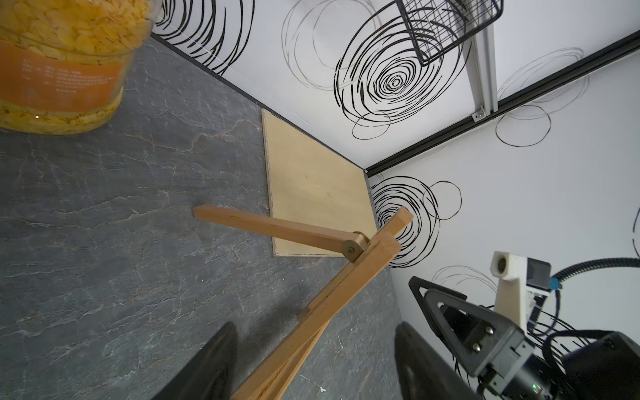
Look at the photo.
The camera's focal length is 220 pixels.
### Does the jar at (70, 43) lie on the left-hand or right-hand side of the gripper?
Left

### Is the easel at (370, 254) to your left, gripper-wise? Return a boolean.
False

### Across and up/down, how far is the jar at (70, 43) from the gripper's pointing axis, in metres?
Left: 0.171 metres / up: 0.110 metres

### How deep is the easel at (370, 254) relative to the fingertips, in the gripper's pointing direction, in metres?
0.062 metres

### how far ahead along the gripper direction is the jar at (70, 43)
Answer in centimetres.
12.2 centimetres

